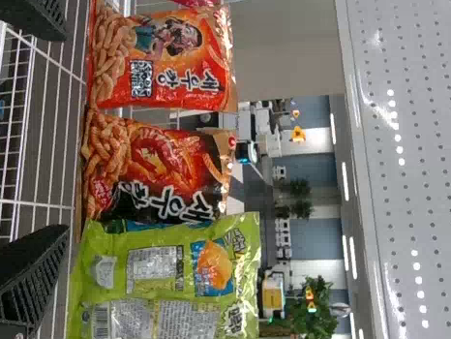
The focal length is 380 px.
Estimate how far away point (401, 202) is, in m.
0.481
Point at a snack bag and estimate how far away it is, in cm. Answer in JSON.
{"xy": [170, 283], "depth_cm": 44.1}
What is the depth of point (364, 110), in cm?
52.0
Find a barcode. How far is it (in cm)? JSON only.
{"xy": [102, 310], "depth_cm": 44.3}
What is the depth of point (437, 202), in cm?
47.4
